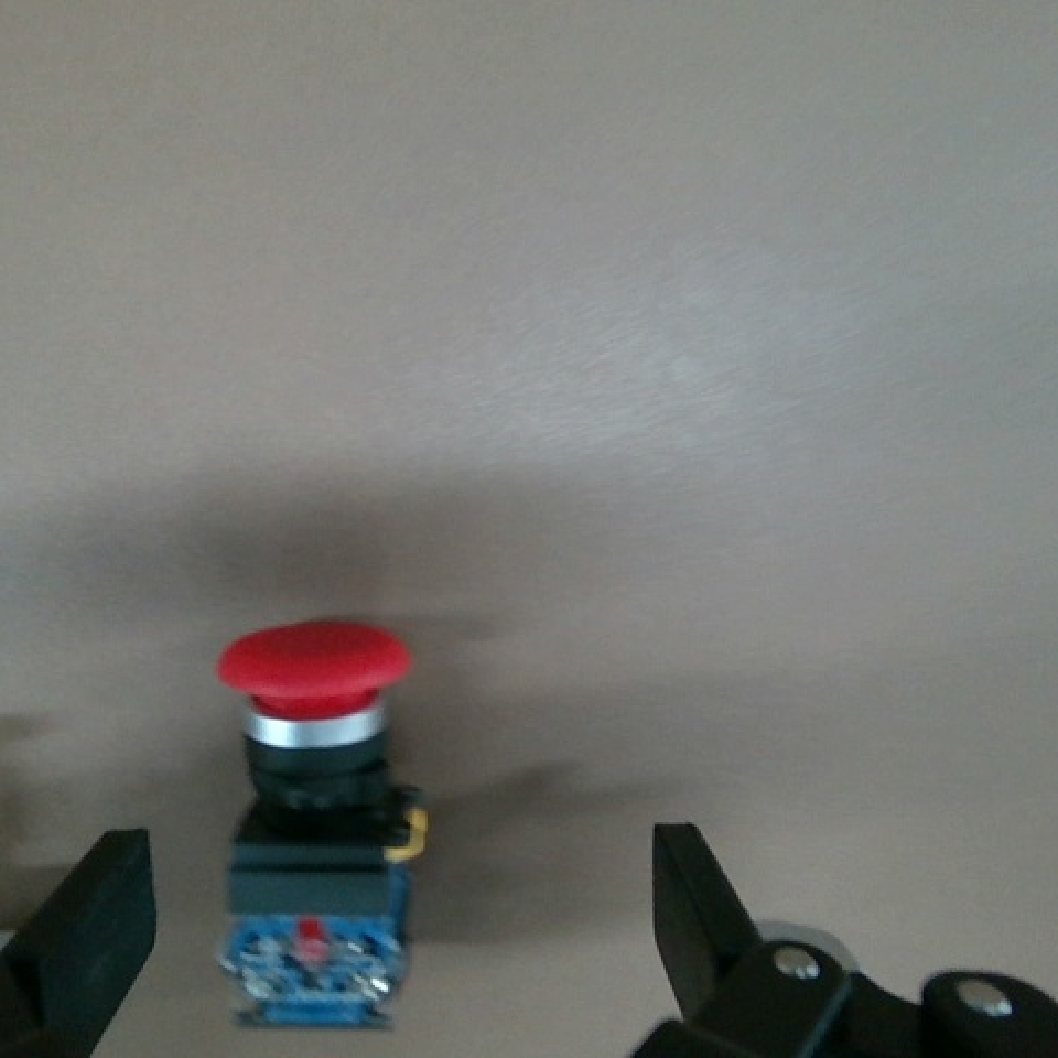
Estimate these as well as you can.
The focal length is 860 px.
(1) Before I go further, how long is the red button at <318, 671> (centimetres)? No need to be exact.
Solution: Somewhere around 4 cm.
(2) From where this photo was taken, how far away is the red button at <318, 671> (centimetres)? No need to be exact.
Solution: The red button at <318, 671> sits about 18 cm away.
